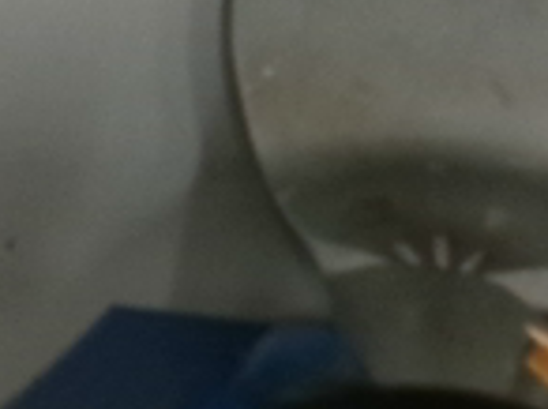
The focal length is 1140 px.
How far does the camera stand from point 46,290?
4.10 inches

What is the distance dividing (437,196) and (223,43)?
27 millimetres

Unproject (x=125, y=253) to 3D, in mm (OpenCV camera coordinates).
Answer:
(-14, 4, 104)

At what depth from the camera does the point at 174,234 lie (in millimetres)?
105

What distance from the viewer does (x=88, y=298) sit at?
0.104 meters

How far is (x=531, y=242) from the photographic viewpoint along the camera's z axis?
0.307 feet

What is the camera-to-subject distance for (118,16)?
0.361ft

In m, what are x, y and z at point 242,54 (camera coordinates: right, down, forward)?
(-0.003, -0.013, 0.100)

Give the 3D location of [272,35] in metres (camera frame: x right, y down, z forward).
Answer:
(0.000, -0.015, 0.101)

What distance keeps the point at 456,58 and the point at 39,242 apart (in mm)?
41

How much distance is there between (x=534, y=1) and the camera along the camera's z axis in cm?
10.1

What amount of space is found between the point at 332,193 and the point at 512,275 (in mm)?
16

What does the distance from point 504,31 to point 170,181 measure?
3.3cm

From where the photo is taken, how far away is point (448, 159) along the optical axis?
0.317ft

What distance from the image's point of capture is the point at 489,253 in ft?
0.305

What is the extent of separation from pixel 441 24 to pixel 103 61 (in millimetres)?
32

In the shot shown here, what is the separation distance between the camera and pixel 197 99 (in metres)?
0.108
